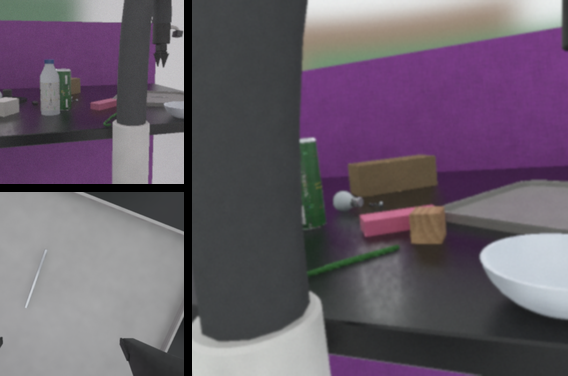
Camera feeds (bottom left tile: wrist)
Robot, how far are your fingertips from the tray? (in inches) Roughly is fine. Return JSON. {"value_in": 5}
